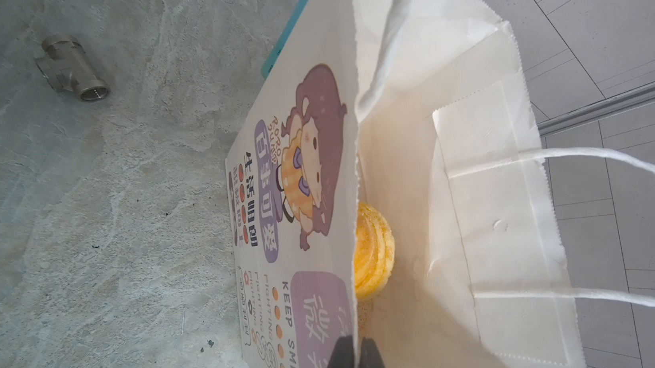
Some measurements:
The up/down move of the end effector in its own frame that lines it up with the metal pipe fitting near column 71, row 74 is 7.0 centimetres up.
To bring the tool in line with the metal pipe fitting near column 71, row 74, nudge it left.
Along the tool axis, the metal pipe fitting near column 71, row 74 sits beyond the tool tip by 19.4 centimetres.
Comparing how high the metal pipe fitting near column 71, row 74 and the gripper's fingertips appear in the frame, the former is higher.
